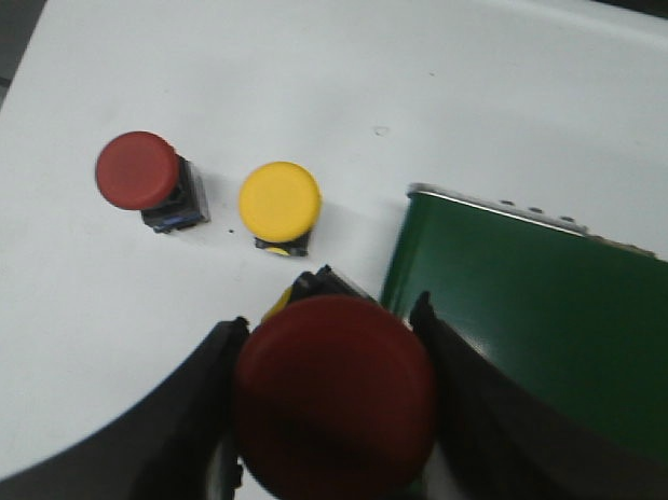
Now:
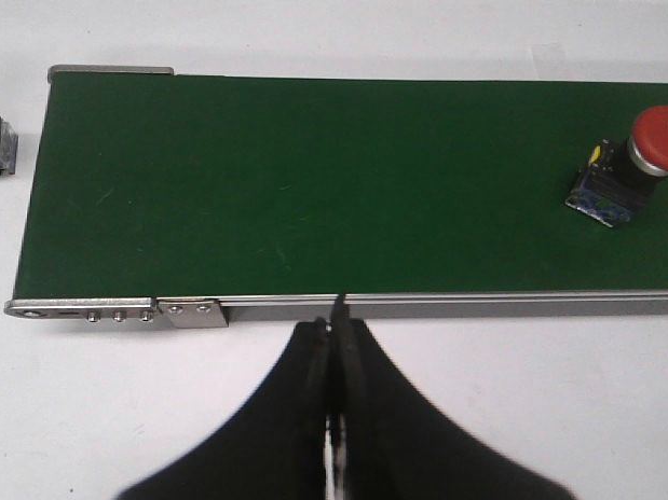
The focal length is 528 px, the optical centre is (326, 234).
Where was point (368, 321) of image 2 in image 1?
out of view
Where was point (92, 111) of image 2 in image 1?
[463, 265]
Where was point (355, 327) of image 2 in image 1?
on the gripper
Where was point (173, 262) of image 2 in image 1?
out of view
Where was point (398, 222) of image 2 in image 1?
out of view
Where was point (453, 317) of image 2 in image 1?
out of view
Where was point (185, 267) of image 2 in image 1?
out of view
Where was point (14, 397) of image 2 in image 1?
out of view
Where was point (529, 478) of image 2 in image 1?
on the gripper
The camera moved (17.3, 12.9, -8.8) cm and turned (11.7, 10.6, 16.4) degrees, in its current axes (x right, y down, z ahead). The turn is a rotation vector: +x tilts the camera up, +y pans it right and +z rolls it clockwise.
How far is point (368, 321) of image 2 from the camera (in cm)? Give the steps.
Match in image 1: out of view, so can't triangulate
Depth by eye ≈ 36.8 cm
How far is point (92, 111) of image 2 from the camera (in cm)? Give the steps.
Match in image 1: (463, 265)
Lens distortion: small
With the camera's turn undone = (463, 265) rotated by (-11.7, -10.6, -16.4) degrees = (384, 346)
Disparity in x = 384 − 92 = 292 px
Pixels from centre = 384 − 326 = 58 px
Depth = (focal length × move right − pixels from centre × move ahead) ÷ disparity = (528 × 17.3 − 58 × (-8.8)) ÷ 292 = (9134.4 − (-510.4)) ÷ 292 = 9644.8 ÷ 292 = 33.0 cm
